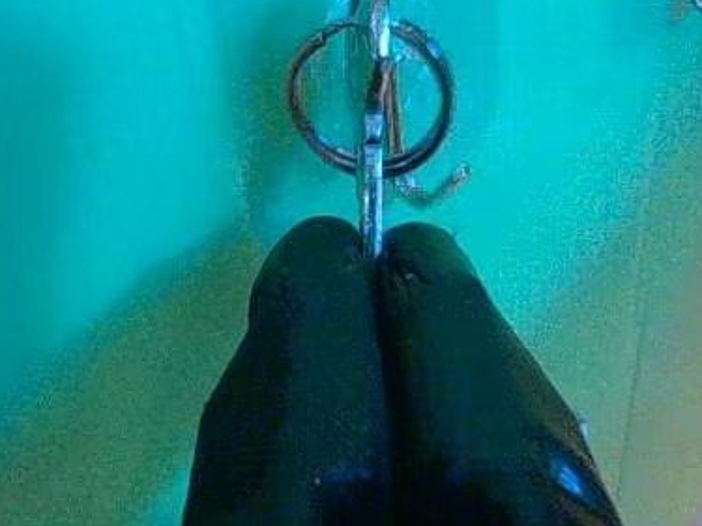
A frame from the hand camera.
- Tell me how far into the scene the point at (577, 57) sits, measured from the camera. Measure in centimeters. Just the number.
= 14
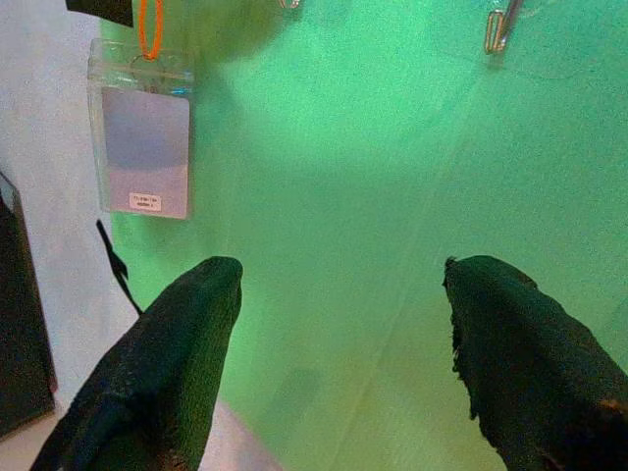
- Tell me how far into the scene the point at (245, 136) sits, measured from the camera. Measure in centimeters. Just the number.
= 21
